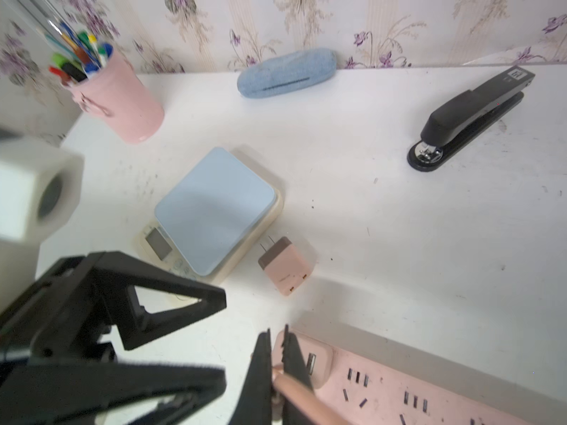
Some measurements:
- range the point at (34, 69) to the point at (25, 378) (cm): 67.1
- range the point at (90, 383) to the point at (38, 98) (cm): 67.1
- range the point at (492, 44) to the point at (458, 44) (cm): 4.1
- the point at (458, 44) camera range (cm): 34.6
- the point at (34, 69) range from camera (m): 0.480
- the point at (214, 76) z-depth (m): 0.453
